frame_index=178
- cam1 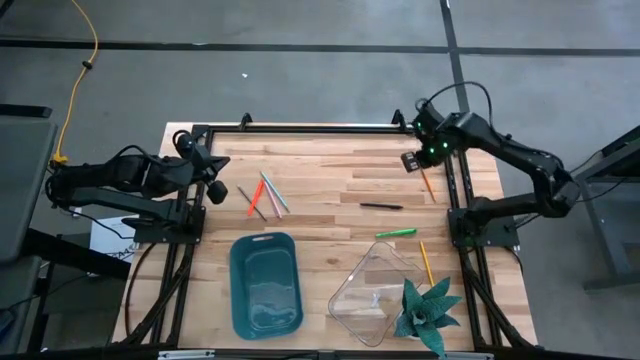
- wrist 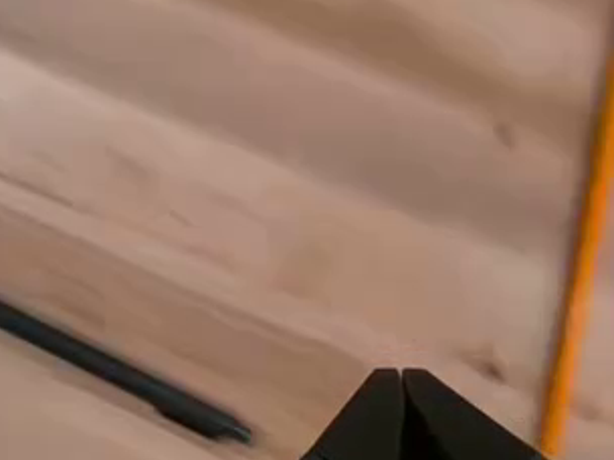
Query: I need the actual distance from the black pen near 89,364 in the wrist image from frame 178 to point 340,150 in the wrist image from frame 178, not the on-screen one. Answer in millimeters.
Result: Roughly 138 millimeters.
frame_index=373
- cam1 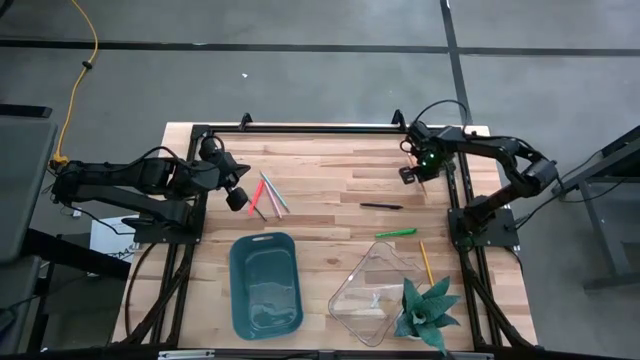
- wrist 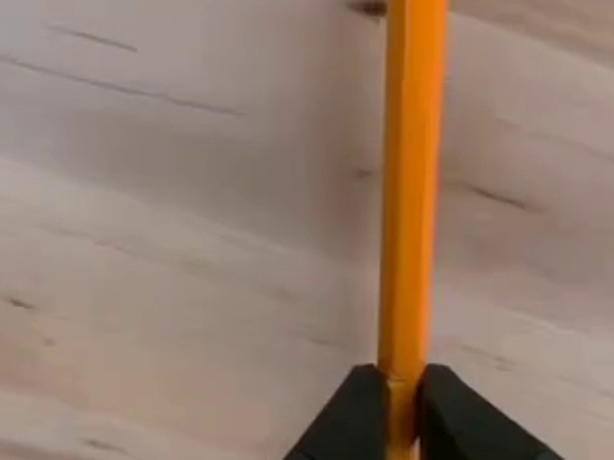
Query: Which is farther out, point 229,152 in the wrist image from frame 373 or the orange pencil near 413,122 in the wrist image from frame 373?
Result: Point 229,152 in the wrist image from frame 373.
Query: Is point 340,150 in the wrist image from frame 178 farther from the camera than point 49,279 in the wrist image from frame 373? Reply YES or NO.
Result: YES.
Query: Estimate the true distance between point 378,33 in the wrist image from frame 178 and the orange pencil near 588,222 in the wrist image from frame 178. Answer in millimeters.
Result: Roughly 106 millimeters.
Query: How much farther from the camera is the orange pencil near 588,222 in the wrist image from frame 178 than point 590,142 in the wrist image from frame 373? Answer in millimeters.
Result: 132 millimeters.
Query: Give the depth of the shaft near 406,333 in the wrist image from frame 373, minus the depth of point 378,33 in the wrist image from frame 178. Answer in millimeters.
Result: -149 millimeters.
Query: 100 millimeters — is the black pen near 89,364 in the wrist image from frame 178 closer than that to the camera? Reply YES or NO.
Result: NO.
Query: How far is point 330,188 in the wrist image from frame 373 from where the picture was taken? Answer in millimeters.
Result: Roughly 118 millimeters.
